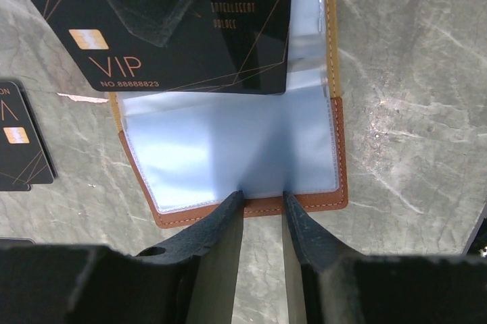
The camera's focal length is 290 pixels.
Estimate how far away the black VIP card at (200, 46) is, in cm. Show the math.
Real size: about 8.2 cm
Edges: (65, 46), (287, 46)
Size in pixels = 287 - 65 = 222 px
Distance = focal length * real size / size in pixels = 290 * 8.2 / 222 = 10.7 cm
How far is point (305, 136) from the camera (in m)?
0.14
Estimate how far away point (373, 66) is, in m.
0.12
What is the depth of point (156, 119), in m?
0.14
